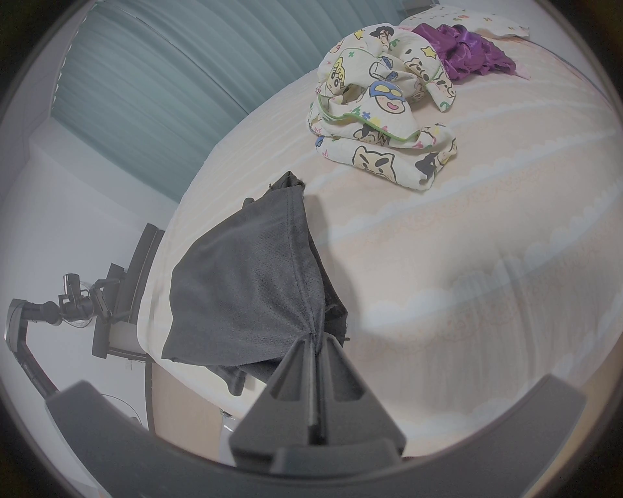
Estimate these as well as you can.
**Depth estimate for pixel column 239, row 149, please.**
About 49.7cm

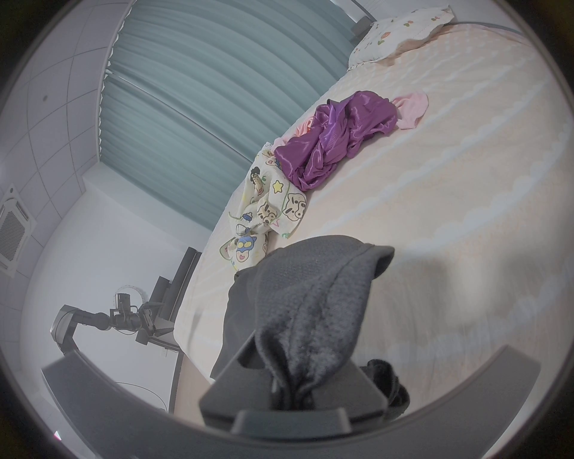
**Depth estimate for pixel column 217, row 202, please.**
About 216.9cm

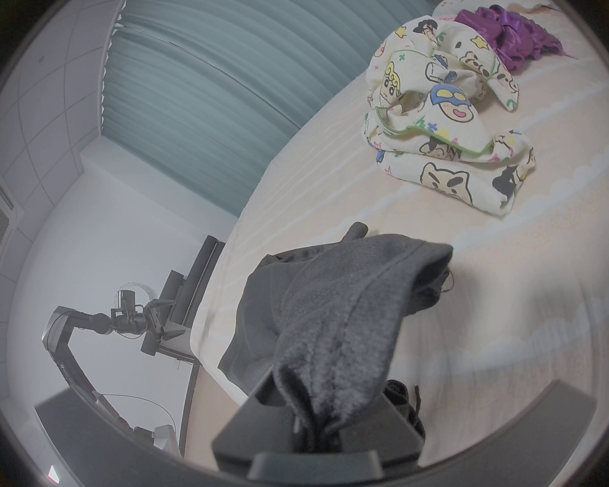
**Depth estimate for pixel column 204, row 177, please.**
About 201.7cm

